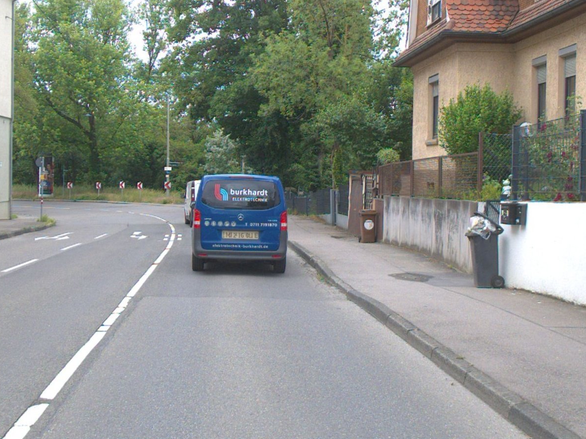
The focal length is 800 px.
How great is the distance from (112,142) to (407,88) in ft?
157

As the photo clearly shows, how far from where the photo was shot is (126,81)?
7367 centimetres

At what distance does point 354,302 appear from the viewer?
1163 cm

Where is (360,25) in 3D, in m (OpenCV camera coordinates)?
(2.53, -6.96, 29.91)

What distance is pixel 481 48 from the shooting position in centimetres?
2007

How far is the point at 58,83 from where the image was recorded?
2553 inches

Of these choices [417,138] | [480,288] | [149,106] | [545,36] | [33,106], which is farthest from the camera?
[149,106]

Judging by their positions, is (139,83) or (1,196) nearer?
(1,196)

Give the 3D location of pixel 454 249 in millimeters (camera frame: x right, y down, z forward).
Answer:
(3202, 574, 16060)

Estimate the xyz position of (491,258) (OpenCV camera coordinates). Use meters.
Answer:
(3.17, 0.58, 12.96)

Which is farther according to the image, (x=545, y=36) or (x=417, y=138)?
(x=417, y=138)

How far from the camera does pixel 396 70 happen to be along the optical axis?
29.6 m

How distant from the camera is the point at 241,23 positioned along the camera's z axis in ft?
152

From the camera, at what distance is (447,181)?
17.0 meters

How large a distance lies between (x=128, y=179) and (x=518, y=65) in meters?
57.7

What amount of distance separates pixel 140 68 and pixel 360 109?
54.1m

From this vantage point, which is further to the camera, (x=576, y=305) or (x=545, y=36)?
(x=545, y=36)

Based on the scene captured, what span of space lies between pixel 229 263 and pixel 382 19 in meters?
23.7

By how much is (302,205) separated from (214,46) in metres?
12.3

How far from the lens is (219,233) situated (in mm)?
14563

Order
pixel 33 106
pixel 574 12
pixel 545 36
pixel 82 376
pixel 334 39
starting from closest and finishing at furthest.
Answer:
1. pixel 82 376
2. pixel 574 12
3. pixel 545 36
4. pixel 334 39
5. pixel 33 106

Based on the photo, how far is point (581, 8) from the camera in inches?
633

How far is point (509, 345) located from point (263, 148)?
41.3 metres
